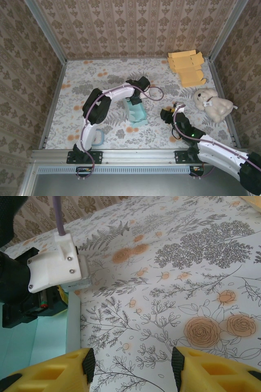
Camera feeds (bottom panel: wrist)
**Question:** Is the box at [49, 335] positioned less than 7.3 in from the arm's fingertips? (Y/N)
**Answer:** N

